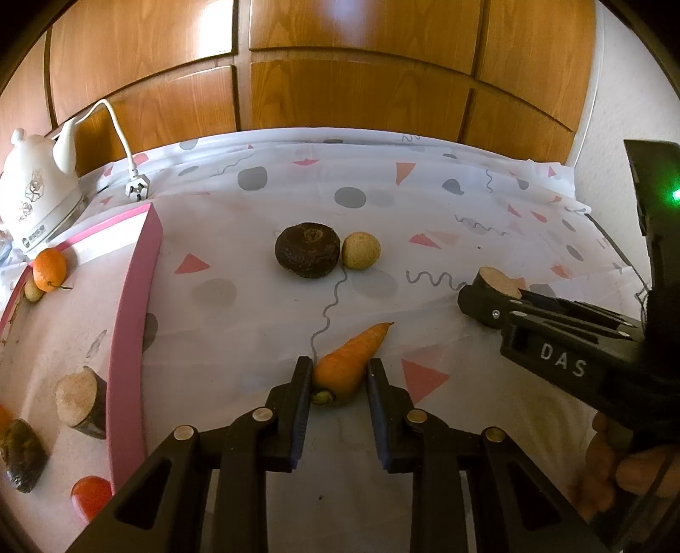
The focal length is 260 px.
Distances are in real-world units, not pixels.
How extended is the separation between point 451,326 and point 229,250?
159mm

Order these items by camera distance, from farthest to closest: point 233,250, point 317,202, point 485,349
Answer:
point 317,202 → point 233,250 → point 485,349

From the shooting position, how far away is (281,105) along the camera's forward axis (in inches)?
12.01

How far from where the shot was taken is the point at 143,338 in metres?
0.117

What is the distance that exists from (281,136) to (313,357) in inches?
13.17

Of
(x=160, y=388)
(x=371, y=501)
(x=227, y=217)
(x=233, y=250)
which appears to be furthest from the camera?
(x=227, y=217)

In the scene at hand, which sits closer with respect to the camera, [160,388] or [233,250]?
[160,388]

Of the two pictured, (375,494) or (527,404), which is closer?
(375,494)

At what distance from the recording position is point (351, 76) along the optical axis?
28.5 centimetres

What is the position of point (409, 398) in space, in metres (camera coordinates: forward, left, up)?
(0.089, -0.027, -0.038)

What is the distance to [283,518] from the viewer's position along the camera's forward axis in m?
0.074

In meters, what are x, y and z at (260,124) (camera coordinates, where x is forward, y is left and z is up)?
(0.321, 0.116, 0.260)

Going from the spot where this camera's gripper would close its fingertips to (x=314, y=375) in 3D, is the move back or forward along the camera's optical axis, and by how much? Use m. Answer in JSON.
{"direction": "back", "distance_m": 0.023}

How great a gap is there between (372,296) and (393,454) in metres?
0.107

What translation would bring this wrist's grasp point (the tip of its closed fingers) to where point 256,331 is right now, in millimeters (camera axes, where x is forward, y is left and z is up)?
(3, 43, 16)

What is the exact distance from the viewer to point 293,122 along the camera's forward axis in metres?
0.329

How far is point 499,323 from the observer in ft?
0.408

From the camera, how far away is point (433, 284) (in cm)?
17.2

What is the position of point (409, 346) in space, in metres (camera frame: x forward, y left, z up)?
(0.137, -0.039, -0.027)

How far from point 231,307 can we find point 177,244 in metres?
0.087

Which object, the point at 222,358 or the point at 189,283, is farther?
the point at 189,283

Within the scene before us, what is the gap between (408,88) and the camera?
0.305 m

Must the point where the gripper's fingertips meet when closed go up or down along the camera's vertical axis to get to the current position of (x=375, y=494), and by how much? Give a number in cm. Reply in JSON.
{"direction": "down", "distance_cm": 4.6}

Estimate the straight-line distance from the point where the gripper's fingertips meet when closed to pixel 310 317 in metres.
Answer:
0.031

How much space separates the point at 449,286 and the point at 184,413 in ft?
0.587

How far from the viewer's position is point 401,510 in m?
0.079

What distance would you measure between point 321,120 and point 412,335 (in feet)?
1.167
